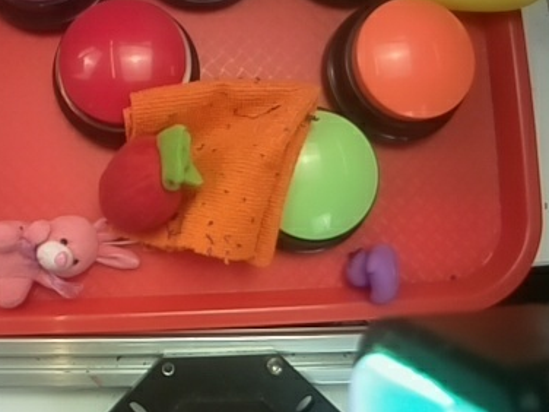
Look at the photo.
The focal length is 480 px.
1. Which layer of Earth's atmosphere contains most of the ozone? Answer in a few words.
The stratosphere
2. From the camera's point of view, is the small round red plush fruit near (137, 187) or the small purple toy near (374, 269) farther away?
the small purple toy
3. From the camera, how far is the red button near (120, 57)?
~239 mm
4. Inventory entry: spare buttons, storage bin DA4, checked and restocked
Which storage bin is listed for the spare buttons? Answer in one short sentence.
The spare buttons are in storage bin DA4.
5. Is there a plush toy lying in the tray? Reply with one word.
Yes
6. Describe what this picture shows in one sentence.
A red tray holds several round colored buttons, an orange cloth, a soft red object with a green top, a pink plush animal and a small purple item.
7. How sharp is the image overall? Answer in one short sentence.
The image is somewhat soft and slightly blurry.
